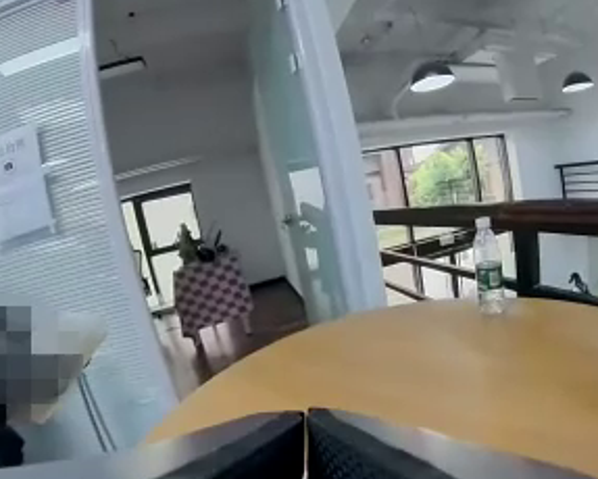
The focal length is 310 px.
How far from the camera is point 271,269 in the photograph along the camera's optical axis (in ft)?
14.358

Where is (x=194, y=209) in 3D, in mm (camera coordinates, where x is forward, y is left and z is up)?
(4073, 1386, 407)

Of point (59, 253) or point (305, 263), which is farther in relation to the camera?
point (305, 263)

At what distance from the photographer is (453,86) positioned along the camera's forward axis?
14.872 ft

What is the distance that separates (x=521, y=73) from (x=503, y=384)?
4438 mm

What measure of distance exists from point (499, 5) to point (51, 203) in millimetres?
5237

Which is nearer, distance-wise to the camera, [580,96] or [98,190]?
[98,190]

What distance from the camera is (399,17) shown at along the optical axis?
340.6 centimetres

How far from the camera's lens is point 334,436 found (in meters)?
0.085

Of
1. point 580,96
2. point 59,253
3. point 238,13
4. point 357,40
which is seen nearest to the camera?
point 59,253

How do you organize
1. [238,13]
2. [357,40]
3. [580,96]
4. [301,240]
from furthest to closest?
[580,96] → [357,40] → [238,13] → [301,240]

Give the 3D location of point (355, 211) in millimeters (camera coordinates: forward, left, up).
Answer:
(1365, -247, 126)

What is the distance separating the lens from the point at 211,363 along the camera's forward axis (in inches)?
95.48

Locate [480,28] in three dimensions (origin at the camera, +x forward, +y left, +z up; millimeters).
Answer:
(3720, -2615, 3135)

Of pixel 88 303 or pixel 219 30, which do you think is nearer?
pixel 88 303

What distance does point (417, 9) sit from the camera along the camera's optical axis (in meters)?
3.278

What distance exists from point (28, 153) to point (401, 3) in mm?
3975

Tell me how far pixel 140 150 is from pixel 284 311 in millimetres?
2717

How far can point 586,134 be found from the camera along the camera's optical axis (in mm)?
4335

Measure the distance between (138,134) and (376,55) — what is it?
343.4 cm

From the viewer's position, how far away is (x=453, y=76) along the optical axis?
3016 mm

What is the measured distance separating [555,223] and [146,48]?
13.283ft

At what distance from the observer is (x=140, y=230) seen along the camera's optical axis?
398.0 centimetres
